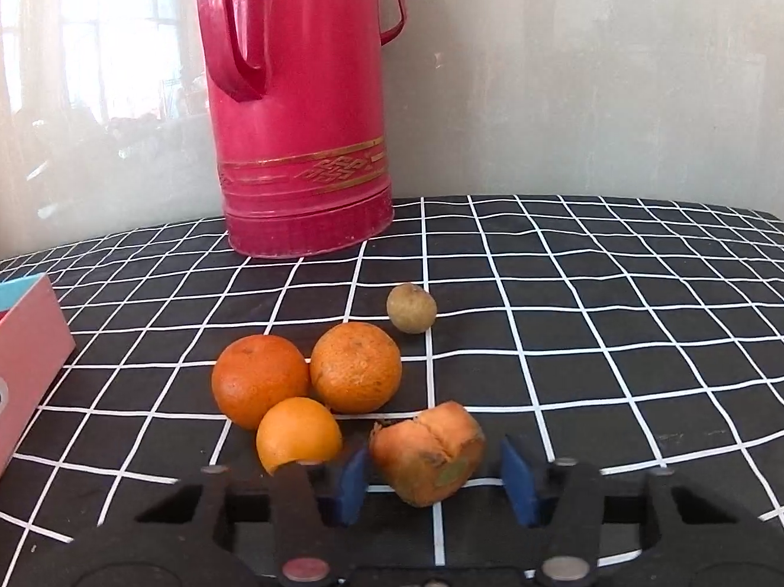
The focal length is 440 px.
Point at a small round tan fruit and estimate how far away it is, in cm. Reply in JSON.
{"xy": [412, 309], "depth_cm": 22.4}
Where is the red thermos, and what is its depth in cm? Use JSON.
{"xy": [298, 98], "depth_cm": 26.1}
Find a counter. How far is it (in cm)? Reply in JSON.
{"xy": [656, 352], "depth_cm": 22.0}
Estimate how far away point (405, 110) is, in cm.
39.7
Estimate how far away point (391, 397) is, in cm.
19.7
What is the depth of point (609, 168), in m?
0.438
